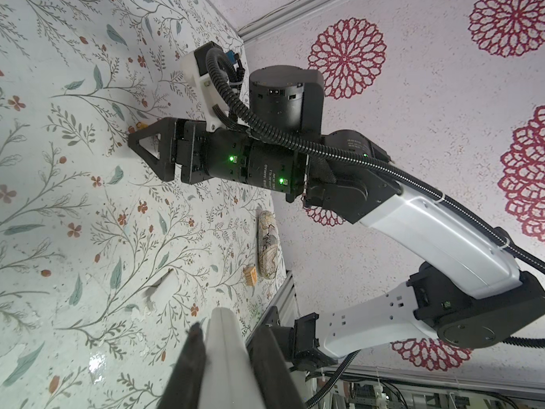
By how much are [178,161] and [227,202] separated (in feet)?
0.87

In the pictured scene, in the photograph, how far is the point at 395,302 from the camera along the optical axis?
443 millimetres

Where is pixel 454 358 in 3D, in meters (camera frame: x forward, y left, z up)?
(0.823, -0.481, -0.386)

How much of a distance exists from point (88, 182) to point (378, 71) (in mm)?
777

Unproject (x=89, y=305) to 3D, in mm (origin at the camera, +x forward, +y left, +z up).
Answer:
(237, 177, -92)

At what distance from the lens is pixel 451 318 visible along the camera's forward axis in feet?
1.23

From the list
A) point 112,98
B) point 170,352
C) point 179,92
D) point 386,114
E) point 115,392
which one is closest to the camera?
point 115,392

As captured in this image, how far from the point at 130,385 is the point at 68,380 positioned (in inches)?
2.95

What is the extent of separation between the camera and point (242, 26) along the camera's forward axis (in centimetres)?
80.5

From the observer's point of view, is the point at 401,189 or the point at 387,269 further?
the point at 387,269

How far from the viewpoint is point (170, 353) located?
1.093ft

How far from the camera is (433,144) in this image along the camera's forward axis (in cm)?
75.7

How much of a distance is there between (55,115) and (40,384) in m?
0.22

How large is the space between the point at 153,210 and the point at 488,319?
42.1cm

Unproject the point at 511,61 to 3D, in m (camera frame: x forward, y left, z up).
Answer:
(0.692, -0.544, 0.314)

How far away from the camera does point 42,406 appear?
19.2 centimetres

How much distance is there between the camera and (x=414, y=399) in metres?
0.86

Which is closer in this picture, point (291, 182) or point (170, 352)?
point (291, 182)

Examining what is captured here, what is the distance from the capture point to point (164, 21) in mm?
418

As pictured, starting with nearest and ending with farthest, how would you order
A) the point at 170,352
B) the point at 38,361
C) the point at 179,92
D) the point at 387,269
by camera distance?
the point at 38,361, the point at 170,352, the point at 179,92, the point at 387,269

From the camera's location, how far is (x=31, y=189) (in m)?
0.20

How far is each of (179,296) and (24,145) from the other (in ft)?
0.82

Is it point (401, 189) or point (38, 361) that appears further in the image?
point (401, 189)
